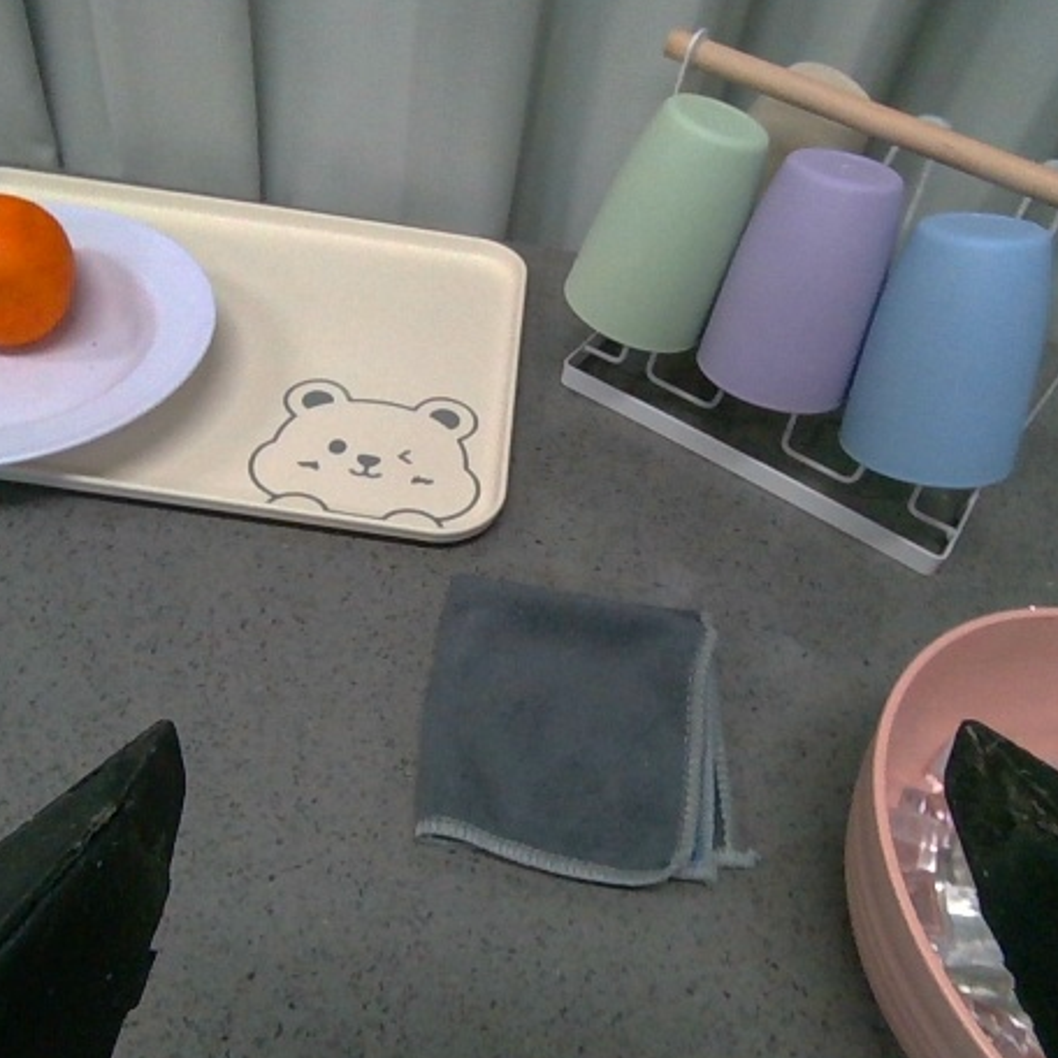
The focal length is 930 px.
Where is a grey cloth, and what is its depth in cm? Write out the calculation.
Position in the image: (571, 748)
Endpoints: (423, 710), (722, 760)
Span in the image = √((722 − 423)² + (760 − 710)²) = 303 px
Physical span ≈ 12.5 cm
Distance from the camera = focal length × physical span ÷ span in the image = 930 × 12.5 ÷ 303 = 38.4 cm
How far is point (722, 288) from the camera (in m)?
0.463
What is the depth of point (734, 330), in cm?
45.4
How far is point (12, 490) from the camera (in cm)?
44.0
